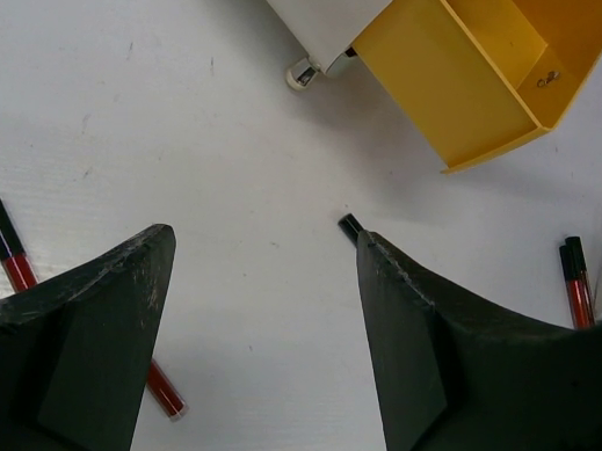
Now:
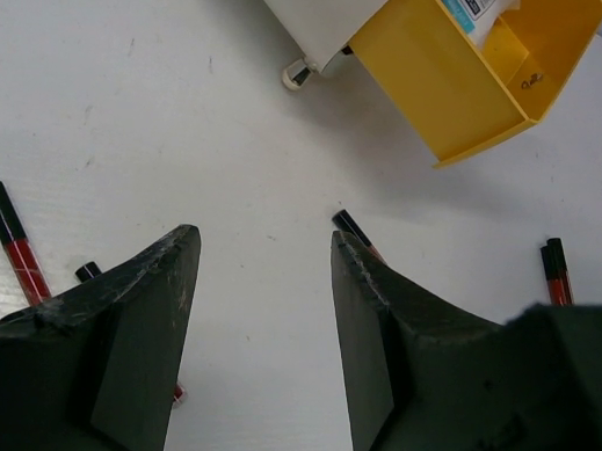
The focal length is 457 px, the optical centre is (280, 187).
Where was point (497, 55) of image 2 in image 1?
[512, 49]
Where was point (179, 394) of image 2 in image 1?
[179, 407]
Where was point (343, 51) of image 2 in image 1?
[347, 53]
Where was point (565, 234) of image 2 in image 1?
[585, 232]
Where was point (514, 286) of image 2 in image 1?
[529, 288]
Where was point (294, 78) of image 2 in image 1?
[298, 78]
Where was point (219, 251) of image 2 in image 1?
[221, 259]
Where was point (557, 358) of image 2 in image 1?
on the gripper
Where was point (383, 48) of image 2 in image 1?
[387, 50]
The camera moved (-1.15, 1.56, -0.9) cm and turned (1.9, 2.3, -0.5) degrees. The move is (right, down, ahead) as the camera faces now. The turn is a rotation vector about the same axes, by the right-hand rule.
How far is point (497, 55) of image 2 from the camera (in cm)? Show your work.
Same point in image 1: (512, 49)
Lens distortion: small
With the camera's turn undone = (512, 49) rotated by (-1.9, -2.3, 0.5) degrees = (488, 70)
Parallax in y = 70 - 55 = 15 px
Pixels from centre = 70 - 187 = -117 px
Depth = (focal length × move down - pixels from centre × move ahead) / parallax = (457 × 1.56 - (-117) × (-0.9)) / 15 = (712.92 - 105.3) / 15 = 607.62 / 15 = 40.5 cm
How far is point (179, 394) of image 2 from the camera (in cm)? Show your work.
Same point in image 1: (179, 407)
Lens distortion: small
With the camera's turn undone = (179, 407) rotated by (-1.9, -2.3, 0.5) degrees = (156, 427)
Parallax in y = 427 - 394 = 33 px
Pixels from centre = 427 - 187 = 240 px
Depth = (focal length × move down - pixels from centre × move ahead) / parallax = (457 × 1.56 - 240 × (-0.9)) / 33 = (712.92 - (-216)) / 33 = 928.92 / 33 = 28.1 cm
